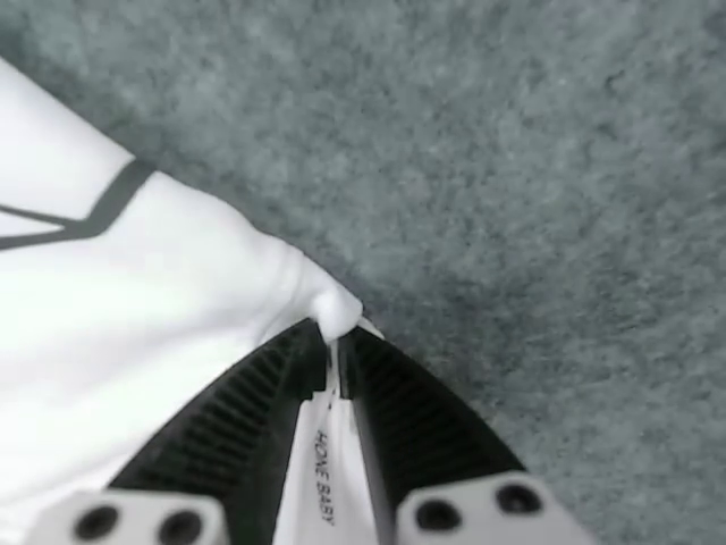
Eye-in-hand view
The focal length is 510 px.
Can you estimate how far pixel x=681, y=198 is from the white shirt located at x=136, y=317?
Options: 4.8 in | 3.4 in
4.8 in

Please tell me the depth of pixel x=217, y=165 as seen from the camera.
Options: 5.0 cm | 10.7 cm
10.7 cm

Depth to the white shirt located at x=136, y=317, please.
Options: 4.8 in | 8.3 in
4.8 in

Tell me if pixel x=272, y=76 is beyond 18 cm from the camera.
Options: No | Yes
No

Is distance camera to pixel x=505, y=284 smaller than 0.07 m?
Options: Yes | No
No

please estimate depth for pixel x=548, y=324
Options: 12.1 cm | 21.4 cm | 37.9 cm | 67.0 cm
12.1 cm

